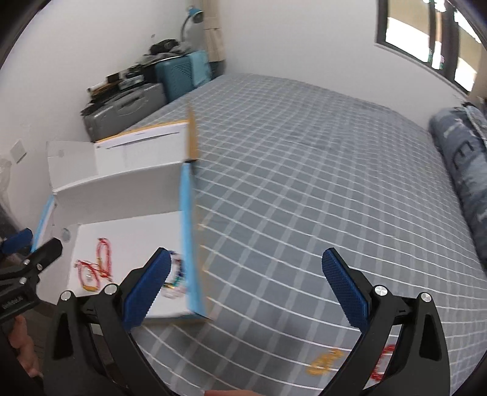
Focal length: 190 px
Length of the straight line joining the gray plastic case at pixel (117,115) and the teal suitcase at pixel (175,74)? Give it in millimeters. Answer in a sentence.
Measured point to point, the gray plastic case at pixel (117,115) and the teal suitcase at pixel (175,74) are 406 millimeters apart.
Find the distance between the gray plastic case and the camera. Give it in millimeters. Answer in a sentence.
The camera sees the gray plastic case at a depth of 658 millimeters.
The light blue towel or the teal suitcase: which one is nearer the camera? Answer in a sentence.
Depth-wise, of the light blue towel and the teal suitcase, the nearer is the teal suitcase.
